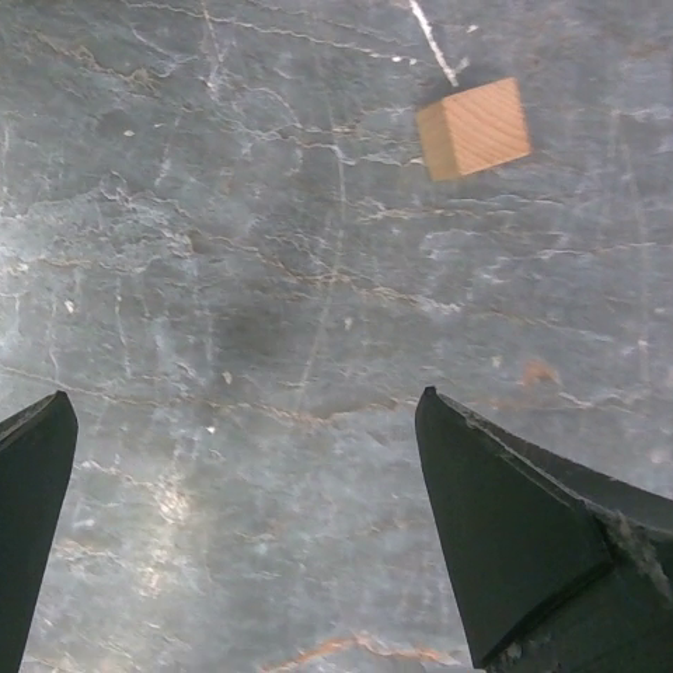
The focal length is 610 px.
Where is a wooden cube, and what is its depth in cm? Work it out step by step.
Pixel: (473, 129)
Endpoints: (420, 146), (524, 115)
Span in the image = sqrt((524 - 420)^2 + (146 - 115)^2) = 109 px
True span: about 4.0 cm
Depth = focal length * true span / span in the image = 610 * 4.0 / 109 = 22.4 cm
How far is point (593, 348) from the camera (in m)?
0.281
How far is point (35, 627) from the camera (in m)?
0.273
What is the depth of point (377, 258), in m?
0.263
